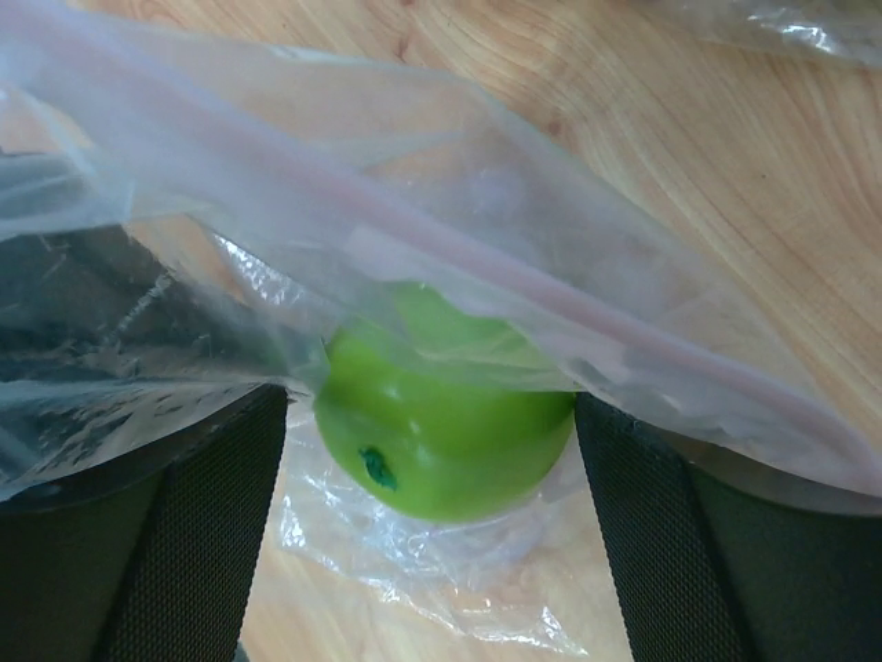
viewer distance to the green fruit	14 cm
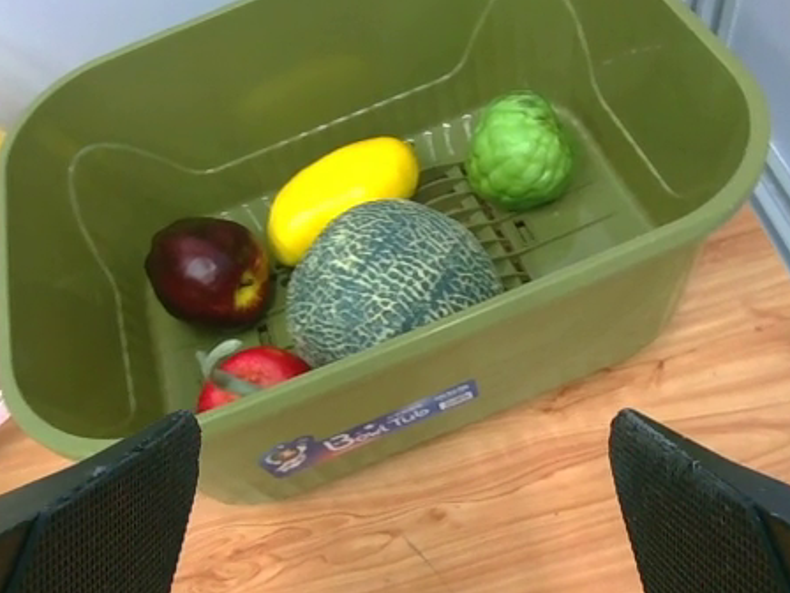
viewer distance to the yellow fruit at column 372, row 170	46 cm
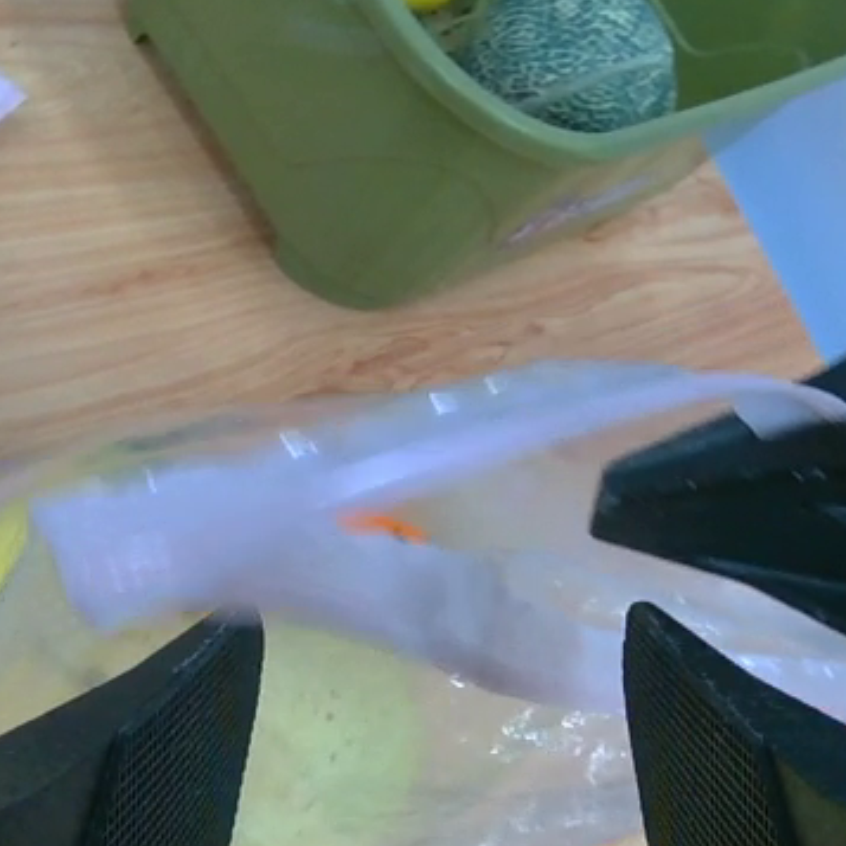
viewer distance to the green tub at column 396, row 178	38 cm
